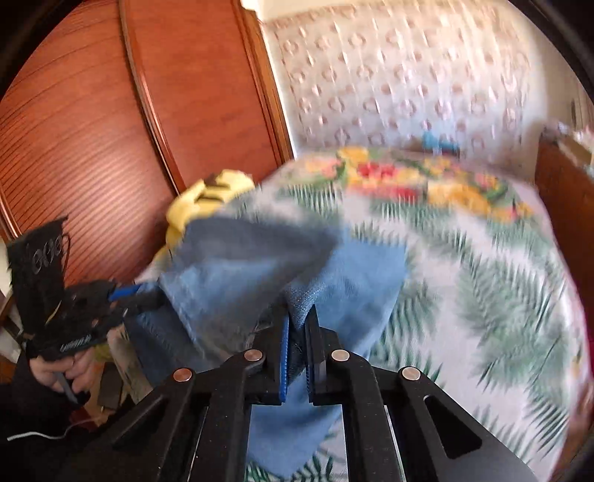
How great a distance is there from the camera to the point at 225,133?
933 mm

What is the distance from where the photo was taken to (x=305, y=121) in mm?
1952

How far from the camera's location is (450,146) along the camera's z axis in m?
1.37

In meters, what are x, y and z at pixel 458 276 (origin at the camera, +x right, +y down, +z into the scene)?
(0.222, 0.029, 0.258)

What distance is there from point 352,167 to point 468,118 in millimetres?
1207

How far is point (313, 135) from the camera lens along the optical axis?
2027 mm

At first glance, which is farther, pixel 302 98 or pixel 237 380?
pixel 302 98

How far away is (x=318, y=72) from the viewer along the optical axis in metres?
1.53

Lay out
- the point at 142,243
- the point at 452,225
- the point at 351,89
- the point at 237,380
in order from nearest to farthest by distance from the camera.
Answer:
the point at 237,380
the point at 452,225
the point at 142,243
the point at 351,89

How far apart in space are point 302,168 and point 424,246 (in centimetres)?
101.5

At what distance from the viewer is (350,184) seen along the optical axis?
102.1 cm

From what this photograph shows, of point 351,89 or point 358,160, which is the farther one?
point 351,89

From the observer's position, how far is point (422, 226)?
1.141ft

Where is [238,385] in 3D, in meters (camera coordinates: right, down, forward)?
(-0.018, 0.042, 0.064)

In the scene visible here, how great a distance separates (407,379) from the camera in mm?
65

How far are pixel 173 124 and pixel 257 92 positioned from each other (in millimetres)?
561

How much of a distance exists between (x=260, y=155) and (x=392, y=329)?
1161 mm
